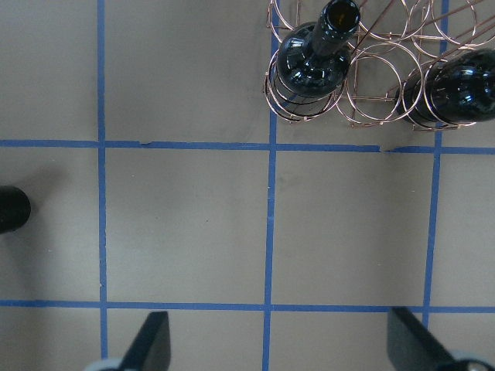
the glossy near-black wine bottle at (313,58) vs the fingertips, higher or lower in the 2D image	higher
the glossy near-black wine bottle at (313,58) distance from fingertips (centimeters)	23.8
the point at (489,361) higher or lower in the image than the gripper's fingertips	lower
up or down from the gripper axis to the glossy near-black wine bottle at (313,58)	up
